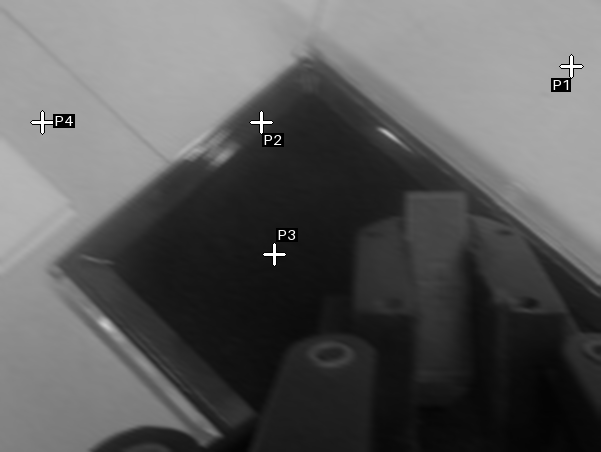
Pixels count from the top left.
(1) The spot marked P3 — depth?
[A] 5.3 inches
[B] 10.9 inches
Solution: A
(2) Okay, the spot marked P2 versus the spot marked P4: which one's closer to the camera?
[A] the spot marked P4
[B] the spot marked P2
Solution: B
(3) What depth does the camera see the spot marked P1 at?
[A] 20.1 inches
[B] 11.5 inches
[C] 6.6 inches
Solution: C
